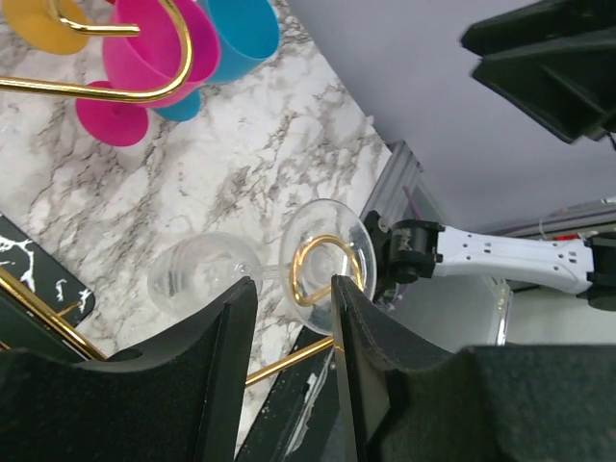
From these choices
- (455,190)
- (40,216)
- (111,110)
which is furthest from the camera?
(455,190)

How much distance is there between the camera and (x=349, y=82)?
0.748m

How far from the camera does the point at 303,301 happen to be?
0.183 metres

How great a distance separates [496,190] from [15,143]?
79.7 centimetres

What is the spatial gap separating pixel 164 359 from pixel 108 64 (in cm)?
32.1

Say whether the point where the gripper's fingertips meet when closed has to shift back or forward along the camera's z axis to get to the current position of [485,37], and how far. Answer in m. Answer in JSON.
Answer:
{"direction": "forward", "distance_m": 0.087}

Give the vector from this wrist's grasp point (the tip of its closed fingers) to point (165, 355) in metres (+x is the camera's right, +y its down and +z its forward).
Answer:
(-0.021, 0.005, -0.077)

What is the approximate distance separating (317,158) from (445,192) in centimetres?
37.4

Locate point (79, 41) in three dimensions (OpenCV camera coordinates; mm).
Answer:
(-250, -209, 401)

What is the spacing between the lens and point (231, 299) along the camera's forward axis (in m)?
0.113

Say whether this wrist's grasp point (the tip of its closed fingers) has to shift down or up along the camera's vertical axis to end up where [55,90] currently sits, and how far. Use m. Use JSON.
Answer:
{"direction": "up", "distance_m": 0.067}

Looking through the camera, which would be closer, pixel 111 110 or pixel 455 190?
pixel 111 110

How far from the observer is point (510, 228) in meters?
0.828

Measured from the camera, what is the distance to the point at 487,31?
9.19 inches

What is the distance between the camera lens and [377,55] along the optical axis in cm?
68.3

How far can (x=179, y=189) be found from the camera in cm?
45.4

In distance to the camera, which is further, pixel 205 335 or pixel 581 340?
pixel 581 340

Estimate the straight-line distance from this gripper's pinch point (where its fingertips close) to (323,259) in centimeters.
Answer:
4.9

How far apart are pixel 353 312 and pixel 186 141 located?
1.405 feet

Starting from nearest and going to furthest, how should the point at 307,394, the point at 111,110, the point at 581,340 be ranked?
the point at 111,110
the point at 307,394
the point at 581,340

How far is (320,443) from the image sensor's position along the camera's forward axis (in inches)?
20.73

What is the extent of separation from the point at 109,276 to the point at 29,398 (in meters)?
0.398

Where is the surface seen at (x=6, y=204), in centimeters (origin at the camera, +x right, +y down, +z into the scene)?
(-27.7, -2.9, 33.8)

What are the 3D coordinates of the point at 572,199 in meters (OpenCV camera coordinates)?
(0.510, -0.071, 0.730)

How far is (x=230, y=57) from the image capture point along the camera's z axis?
13.54 inches

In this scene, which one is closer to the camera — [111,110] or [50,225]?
[50,225]

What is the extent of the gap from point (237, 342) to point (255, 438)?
42.2cm
